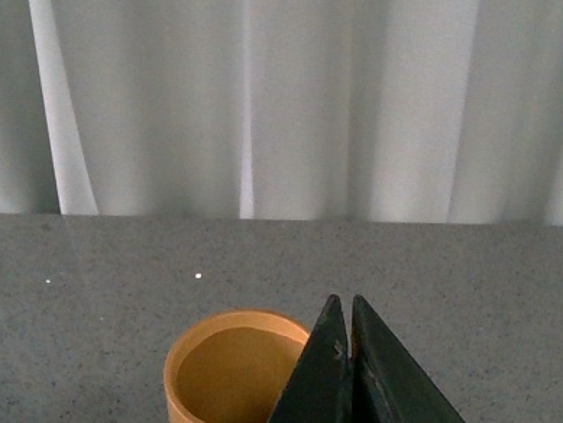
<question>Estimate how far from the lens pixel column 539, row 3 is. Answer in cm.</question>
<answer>50.9 cm</answer>
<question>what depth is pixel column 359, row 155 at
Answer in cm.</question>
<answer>61.2 cm</answer>
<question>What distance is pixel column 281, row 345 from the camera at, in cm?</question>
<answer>31.9 cm</answer>
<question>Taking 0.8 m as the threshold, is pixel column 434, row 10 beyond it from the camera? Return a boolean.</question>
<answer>False</answer>
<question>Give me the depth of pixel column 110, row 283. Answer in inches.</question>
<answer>21.5 in</answer>
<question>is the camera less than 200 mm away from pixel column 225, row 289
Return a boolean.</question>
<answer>False</answer>
